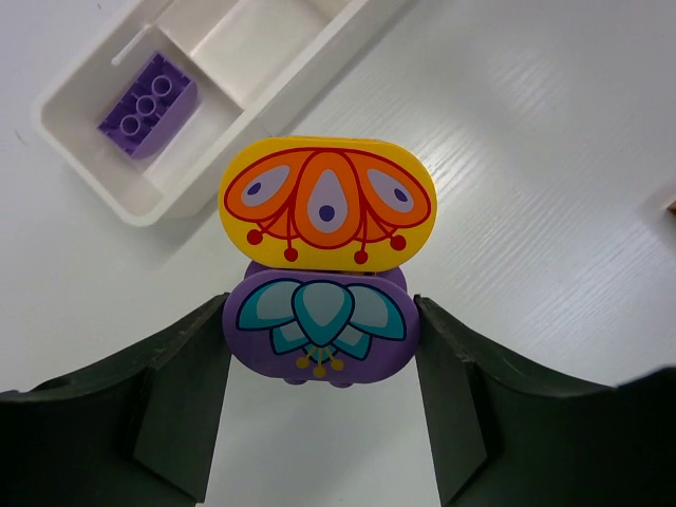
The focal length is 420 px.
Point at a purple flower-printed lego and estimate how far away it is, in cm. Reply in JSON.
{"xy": [341, 330], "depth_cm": 13.0}
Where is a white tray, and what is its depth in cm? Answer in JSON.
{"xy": [259, 57], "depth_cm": 27.9}
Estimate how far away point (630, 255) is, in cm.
26.8
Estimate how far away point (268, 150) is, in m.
0.115
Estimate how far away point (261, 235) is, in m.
0.121
